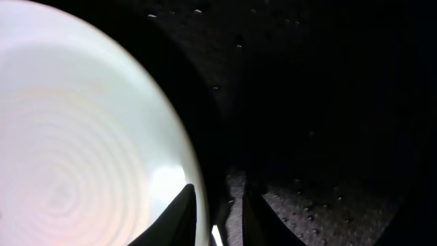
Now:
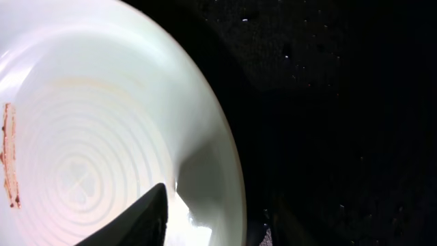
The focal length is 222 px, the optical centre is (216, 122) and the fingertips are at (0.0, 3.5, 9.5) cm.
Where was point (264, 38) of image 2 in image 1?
[216, 28]
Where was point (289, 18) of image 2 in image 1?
[238, 9]
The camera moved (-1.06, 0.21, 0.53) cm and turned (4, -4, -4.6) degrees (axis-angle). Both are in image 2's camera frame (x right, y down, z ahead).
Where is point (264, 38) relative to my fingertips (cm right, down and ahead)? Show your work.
Same point in image 1: (216, 28)
Lens distortion: small
Without the rotation = (216, 28) rotated by (-4, 4, 4.6) degrees = (238, 46)
Disparity in x = 238 - 264 = -26 px
Pixels from centre = 238 - 216 = 22 px
Depth = (focal length * move right - pixels from centre * move ahead) / disparity = (222 * (-1.06) - 22 * 0.53) / (-26) = (-235.32 - 11.66) / (-26) = -246.98 / (-26) = 9.5 cm
Right of the camera = (x - centre x) * depth / focal length = (264 - 216) * 9.5 / 222 = 2.1 cm
Down from the camera = (y - centre y) * depth / focal length = (38 - 122) * 9.5 / 222 = -3.6 cm
From the fingertips = (right, down, depth) - fingertips = (2.1, -3.6, 9.5) - (0.0, 3.5, 9.5) = (2.1, -7.1, 0.0) cm
Is that point where the fingertips would close? no
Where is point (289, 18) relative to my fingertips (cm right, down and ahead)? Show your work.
Same point in image 1: (238, 9)
Lens distortion: small
Without the rotation = (238, 9) rotated by (-4, 4, 4.6) degrees = (261, 29)
Disparity in x = 261 - 289 = -28 px
Pixels from centre = 261 - 216 = 45 px
Depth = (focal length * move right - pixels from centre * move ahead) / disparity = (222 * (-1.06) - 45 * 0.53) / (-28) = (-235.32 - 23.85) / (-28) = -259.17 / (-28) = 9.3 cm
Right of the camera = (x - centre x) * depth / focal length = (289 - 216) * 9.3 / 222 = 3.1 cm
Down from the camera = (y - centre y) * depth / focal length = (18 - 122) * 9.3 / 222 = -4.4 cm
From the fingertips = (right, down, depth) - fingertips = (3.1, -4.4, 9.3) - (0.0, 3.5, 9.5) = (3.1, -7.9, -0.2) cm
Is that point where the fingertips would close? no
